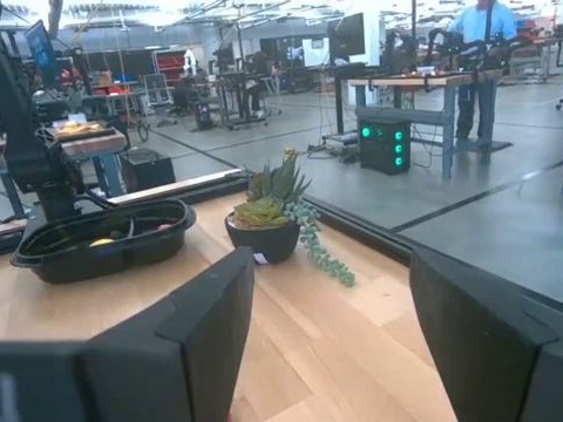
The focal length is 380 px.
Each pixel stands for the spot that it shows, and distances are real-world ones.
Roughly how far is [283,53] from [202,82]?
1.011 m

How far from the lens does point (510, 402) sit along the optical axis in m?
0.063

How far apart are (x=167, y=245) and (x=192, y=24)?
4326mm

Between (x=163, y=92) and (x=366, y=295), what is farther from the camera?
(x=163, y=92)

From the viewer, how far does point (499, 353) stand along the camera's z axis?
0.065 metres

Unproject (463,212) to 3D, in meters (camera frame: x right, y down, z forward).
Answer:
(1.168, 0.011, 2.388)

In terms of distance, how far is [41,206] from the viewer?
26.27 inches

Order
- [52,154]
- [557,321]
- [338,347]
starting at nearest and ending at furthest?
1. [557,321]
2. [338,347]
3. [52,154]

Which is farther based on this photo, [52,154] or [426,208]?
[426,208]

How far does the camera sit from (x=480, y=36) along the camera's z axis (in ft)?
9.798

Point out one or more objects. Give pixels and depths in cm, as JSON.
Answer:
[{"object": "tupperware", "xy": [104, 245], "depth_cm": 50.6}, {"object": "potted plant", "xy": [269, 223], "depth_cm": 48.2}]

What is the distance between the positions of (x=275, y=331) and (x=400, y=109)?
3.067 m

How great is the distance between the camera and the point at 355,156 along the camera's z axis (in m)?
3.542

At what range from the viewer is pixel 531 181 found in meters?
2.777

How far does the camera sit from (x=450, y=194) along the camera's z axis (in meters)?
2.684

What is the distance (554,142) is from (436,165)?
4.321 ft

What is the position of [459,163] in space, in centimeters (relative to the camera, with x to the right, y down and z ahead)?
(158.2, -42.2, 331.9)

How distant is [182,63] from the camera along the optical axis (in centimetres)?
430.8
